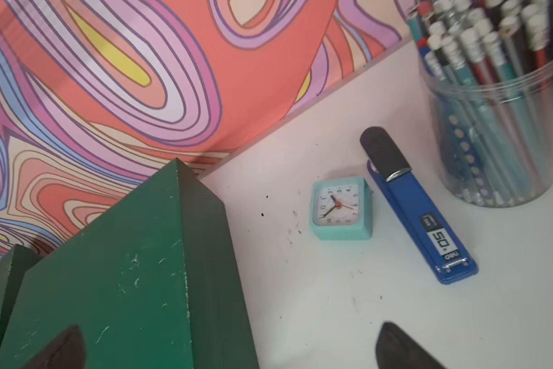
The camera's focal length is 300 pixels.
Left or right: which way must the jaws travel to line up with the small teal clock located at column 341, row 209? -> Right, as far as I can tell.
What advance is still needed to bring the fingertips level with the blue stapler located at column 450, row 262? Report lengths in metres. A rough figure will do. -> Still 0.13 metres.
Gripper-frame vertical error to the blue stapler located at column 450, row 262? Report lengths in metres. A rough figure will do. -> The up/down offset of the blue stapler located at column 450, row 262 from the tool axis, in the tool frame, is 0.09 metres down.
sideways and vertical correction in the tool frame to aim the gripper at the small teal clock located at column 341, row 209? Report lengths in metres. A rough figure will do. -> It's 0.12 metres right and 0.10 metres down in the gripper's frame.
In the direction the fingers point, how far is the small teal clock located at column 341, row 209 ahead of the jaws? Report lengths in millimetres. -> Estimated 222 millimetres.
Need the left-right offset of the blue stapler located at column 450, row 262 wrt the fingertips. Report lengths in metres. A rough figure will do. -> Just about 0.18 metres right.
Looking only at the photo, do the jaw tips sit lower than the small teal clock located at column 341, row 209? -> Yes.
